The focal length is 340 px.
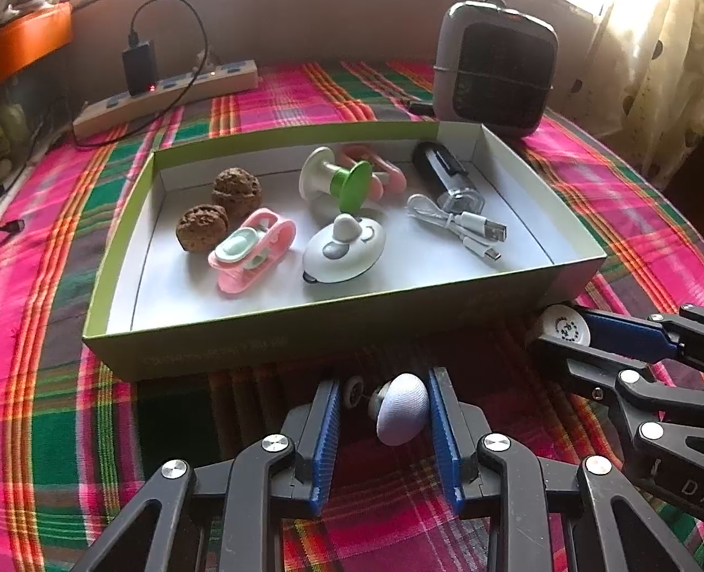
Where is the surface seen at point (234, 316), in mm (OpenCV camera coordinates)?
(-38, 10, 106)

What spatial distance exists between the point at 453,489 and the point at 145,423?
0.399 feet

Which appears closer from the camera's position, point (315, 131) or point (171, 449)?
point (171, 449)

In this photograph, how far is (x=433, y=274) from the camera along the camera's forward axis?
0.564ft

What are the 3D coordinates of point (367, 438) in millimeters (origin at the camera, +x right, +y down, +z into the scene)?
(5, 57, 120)

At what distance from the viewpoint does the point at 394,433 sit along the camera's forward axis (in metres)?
0.103

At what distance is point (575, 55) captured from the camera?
51.4cm

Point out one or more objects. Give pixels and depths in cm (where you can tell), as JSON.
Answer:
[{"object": "pink clip", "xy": [252, 252], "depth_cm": 15.1}, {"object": "green box", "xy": [329, 327], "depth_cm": 12.3}, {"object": "plaid table", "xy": [41, 413]}, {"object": "usb cable", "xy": [462, 227]}, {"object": "green-and-white spool", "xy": [337, 183], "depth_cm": 18.2}]

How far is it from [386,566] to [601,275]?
20.9 cm

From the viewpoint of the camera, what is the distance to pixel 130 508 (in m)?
0.052

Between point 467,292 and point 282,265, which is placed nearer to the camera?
point 467,292

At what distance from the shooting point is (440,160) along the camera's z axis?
207mm

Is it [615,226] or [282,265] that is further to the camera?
[615,226]

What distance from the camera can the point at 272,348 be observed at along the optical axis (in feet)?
0.411

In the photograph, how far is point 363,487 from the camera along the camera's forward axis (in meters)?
0.107

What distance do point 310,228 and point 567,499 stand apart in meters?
0.172

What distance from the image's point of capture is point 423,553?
0.296 feet

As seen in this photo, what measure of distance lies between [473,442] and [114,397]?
0.146m
